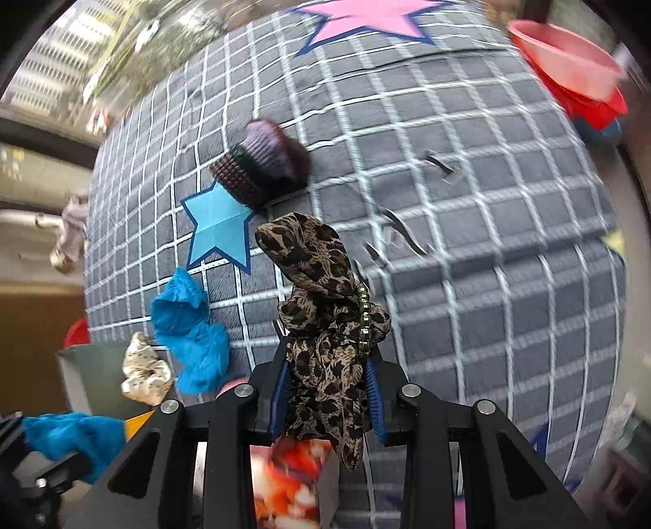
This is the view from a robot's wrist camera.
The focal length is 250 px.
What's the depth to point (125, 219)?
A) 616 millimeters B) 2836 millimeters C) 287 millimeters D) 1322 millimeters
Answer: C) 287 millimeters
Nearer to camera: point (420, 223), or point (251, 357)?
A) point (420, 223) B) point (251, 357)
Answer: A) point (420, 223)
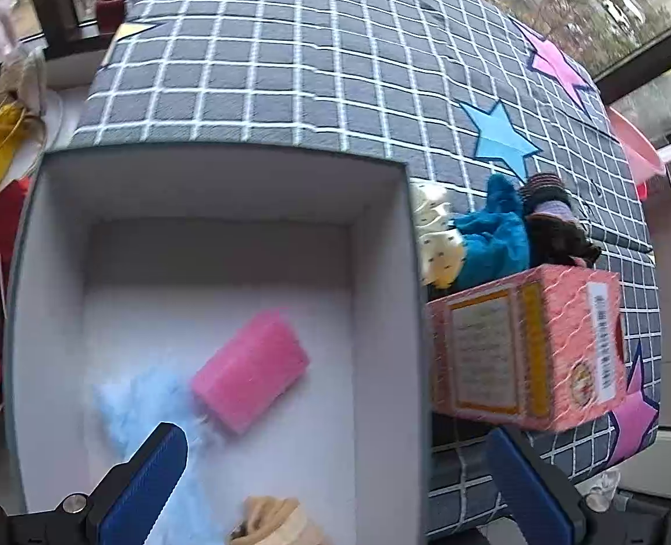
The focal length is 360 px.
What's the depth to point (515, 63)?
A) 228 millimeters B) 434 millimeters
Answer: B) 434 millimeters
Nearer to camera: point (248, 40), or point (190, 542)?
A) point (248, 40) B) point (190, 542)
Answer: B) point (190, 542)
